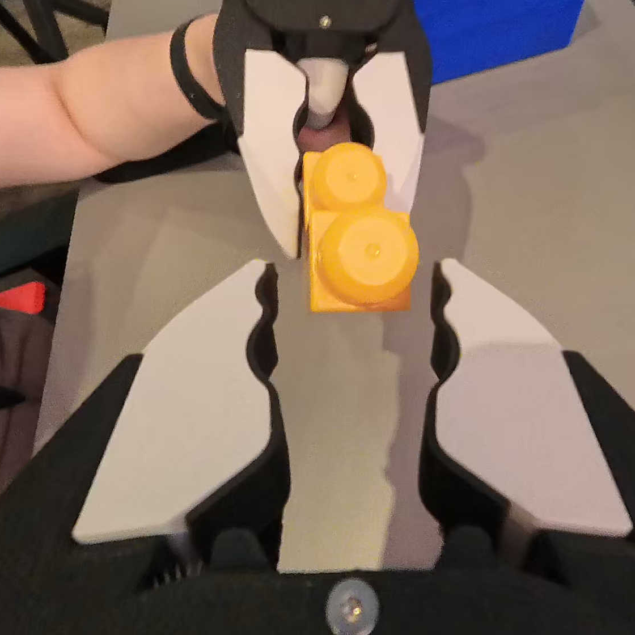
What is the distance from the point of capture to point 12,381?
1.462 feet

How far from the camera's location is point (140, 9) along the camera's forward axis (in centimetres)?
60.7

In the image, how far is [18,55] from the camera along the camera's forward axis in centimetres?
210.4

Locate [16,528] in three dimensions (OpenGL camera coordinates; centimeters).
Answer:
(-4.0, -2.8, -6.8)

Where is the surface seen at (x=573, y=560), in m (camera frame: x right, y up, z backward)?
(0.033, -0.031, -0.057)

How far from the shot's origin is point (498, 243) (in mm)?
337

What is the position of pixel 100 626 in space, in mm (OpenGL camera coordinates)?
(-22, -33, -54)

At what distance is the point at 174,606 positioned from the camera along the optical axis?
0.178 feet

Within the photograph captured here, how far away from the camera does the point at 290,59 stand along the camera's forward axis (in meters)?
0.205

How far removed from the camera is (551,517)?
0.204 feet

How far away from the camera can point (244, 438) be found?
7.7 centimetres

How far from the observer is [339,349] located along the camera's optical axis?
344mm
